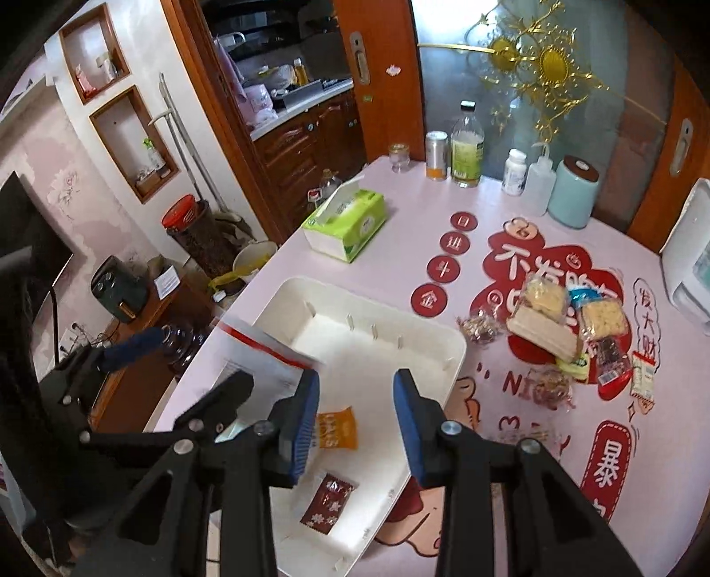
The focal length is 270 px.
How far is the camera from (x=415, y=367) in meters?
0.347

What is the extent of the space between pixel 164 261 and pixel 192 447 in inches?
61.38

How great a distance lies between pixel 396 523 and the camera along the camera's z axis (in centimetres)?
24.2

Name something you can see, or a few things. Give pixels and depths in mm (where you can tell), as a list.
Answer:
- white bin [364, 306]: 329 mm
- green tissue box [346, 224]: 429 mm
- mint canister [573, 191]: 372 mm
- white appliance [692, 258]

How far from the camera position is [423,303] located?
401 mm

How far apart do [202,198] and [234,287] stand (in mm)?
531

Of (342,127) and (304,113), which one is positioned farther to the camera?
(342,127)

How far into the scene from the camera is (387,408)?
1.063 feet

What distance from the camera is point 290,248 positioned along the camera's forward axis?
0.520 meters

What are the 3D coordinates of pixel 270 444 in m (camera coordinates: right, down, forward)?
(-0.028, 0.045, 0.077)

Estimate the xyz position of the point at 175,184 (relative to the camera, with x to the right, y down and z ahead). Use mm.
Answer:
(-955, -645, 1103)

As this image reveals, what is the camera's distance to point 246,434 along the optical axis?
0.078 m

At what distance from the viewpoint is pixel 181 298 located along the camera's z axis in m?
1.140

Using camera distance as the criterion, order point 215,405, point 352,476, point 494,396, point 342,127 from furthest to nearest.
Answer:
point 342,127, point 494,396, point 352,476, point 215,405

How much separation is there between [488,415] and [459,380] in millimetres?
63

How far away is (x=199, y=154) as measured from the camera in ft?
3.438

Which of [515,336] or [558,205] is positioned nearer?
[515,336]

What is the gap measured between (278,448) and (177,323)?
4.095 feet
